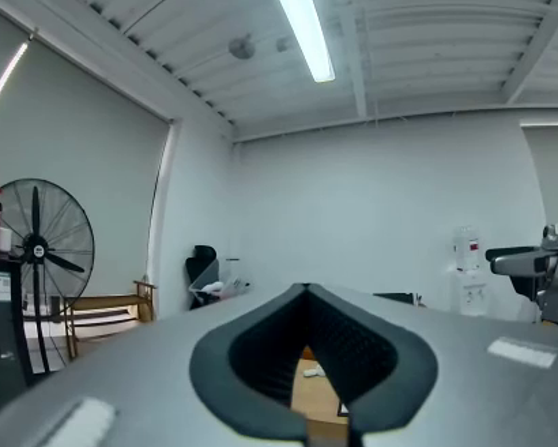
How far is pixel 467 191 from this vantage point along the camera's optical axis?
1714 millimetres

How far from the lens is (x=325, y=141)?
249.6 centimetres

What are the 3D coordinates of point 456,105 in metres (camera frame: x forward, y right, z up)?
(1.615, 2.074, 1.301)

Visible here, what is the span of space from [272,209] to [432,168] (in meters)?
2.031

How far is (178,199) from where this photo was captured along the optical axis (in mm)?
2203

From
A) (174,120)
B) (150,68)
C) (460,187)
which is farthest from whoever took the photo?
(174,120)

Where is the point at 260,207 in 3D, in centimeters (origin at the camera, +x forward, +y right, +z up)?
(278.5, -25.0, 20.7)

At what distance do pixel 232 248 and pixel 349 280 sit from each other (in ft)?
5.217

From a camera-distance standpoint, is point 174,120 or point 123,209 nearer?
point 123,209

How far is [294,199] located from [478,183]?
2229mm

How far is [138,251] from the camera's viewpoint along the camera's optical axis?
1945 millimetres

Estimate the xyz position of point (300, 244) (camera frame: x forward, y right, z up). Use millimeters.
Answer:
(2511, 252, -260)

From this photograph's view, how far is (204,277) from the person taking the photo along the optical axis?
92.65 inches

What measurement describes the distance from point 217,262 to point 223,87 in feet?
6.939

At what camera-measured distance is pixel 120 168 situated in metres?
1.735

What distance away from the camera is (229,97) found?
2216mm

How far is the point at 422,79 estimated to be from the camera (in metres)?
1.553

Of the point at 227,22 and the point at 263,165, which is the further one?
the point at 263,165

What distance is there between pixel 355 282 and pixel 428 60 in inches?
97.25

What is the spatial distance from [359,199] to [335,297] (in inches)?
92.65

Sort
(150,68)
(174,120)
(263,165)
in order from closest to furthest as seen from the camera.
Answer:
(150,68)
(174,120)
(263,165)

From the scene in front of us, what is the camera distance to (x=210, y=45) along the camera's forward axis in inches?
56.12

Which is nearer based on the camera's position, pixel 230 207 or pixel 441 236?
pixel 441 236
